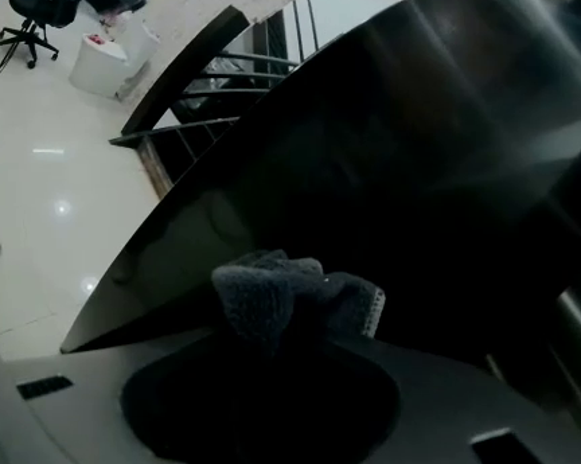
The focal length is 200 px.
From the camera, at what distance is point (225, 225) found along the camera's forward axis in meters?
0.132

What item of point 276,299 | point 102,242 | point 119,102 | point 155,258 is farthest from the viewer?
point 119,102

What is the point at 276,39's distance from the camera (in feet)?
6.484

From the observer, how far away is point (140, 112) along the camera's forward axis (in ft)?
3.636

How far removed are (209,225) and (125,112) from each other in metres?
2.151

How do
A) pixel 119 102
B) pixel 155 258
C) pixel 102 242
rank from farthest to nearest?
1. pixel 119 102
2. pixel 102 242
3. pixel 155 258

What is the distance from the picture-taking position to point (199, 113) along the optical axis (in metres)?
2.042

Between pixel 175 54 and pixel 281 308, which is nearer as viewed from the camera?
pixel 281 308

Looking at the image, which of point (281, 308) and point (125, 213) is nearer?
point (281, 308)

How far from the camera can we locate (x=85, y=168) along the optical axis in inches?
32.69

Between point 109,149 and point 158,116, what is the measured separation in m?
0.451

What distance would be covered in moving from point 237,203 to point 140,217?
51.17 inches

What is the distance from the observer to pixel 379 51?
89 mm

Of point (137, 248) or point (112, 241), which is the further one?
point (112, 241)

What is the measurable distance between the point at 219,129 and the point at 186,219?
6.256 feet

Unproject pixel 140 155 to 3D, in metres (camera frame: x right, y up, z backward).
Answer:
(-1.142, 0.591, -1.235)

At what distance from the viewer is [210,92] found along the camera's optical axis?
1407mm

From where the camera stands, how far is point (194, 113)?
6.712 ft

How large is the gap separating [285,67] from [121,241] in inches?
85.96

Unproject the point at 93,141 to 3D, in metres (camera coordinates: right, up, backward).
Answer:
(-1.350, 0.624, -0.932)

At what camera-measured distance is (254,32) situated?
1.901 m

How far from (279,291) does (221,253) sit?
70mm

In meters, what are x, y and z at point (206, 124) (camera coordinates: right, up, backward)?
(-0.733, 0.967, -1.563)
